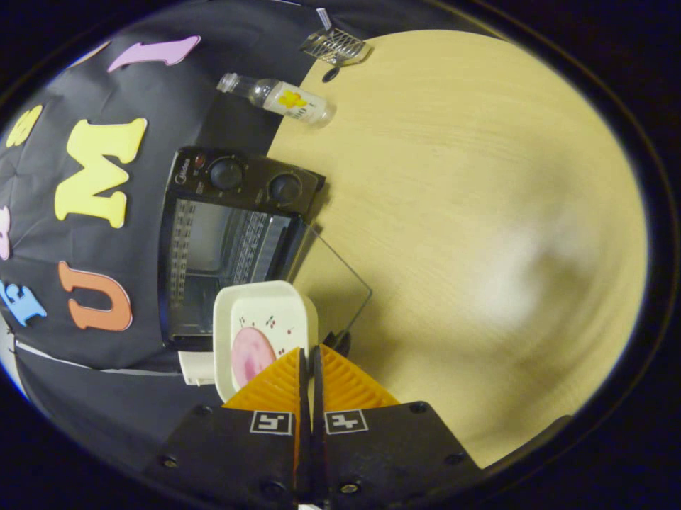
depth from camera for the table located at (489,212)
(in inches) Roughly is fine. 6in
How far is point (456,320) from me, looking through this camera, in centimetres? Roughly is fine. 16cm
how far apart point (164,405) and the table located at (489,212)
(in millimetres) 1029mm
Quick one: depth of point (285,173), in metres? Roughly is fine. 0.24m
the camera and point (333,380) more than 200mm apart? no
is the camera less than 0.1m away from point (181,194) no
